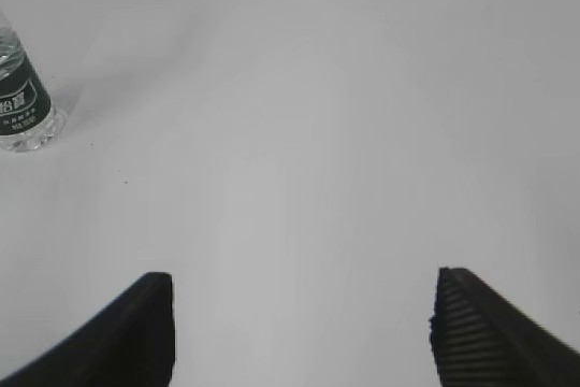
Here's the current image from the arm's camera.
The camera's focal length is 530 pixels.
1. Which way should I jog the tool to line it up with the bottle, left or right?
Left.
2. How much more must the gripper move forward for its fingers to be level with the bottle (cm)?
28.7 centimeters.
